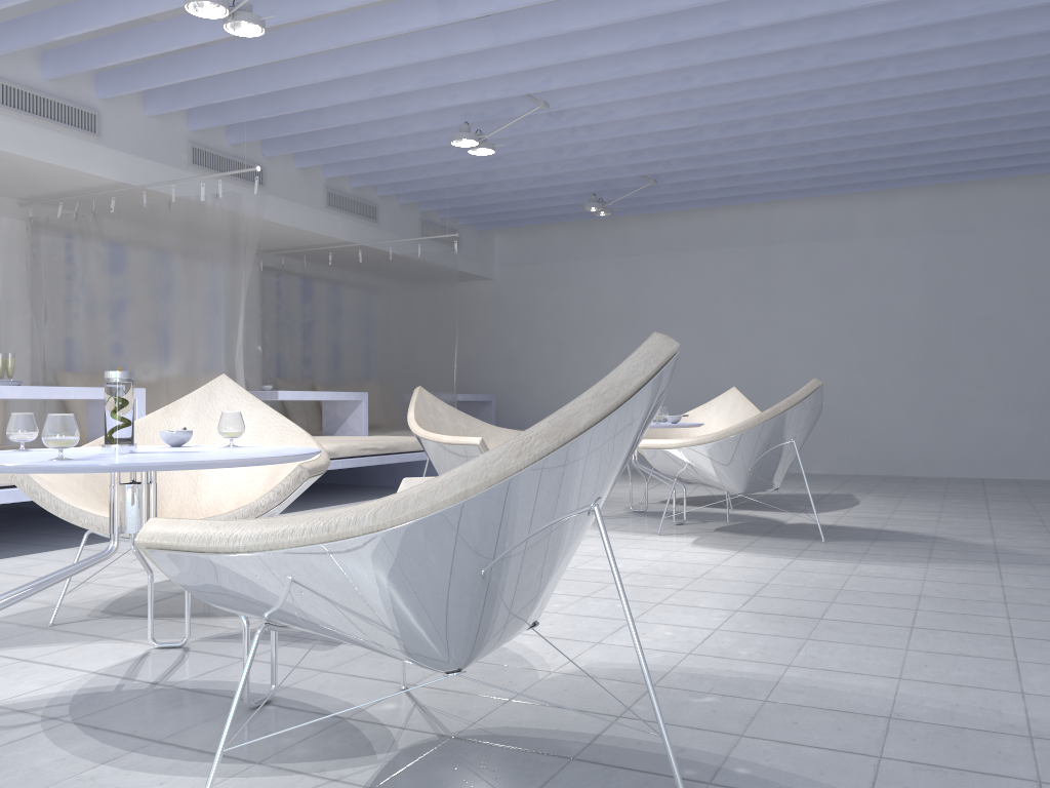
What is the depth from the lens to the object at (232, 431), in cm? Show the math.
Edges: (231, 411), (231, 447)
Real size across the line of sight ≈ 9.2 cm
Apparent size = 447 - 411 = 36 px
Focal length ≈ 910 px
Depth = focal length * real size / apparent size = 910 * 9.2 / 36 = 232.6 cm
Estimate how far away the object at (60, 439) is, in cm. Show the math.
Edges: (60, 413), (60, 460)
Real size across the line of sight ≈ 9.2 cm
Apparent size = 460 - 413 = 47 px
Depth = focal length * real size / apparent size = 910 * 9.2 / 47 = 178.1 cm
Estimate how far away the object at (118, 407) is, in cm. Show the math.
Edges: (120, 370), (120, 444)
Real size across the line of sight ≈ 16.9 cm
Apparent size = 444 - 370 = 74 px
Depth = focal length * real size / apparent size = 910 * 16.9 / 74 = 207.8 cm
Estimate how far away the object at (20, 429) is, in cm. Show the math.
Edges: (22, 412), (22, 450)
Real size across the line of sight ≈ 9.1 cm
Apparent size = 450 - 412 = 38 px
Depth = focal length * real size / apparent size = 910 * 9.1 / 38 = 217.9 cm
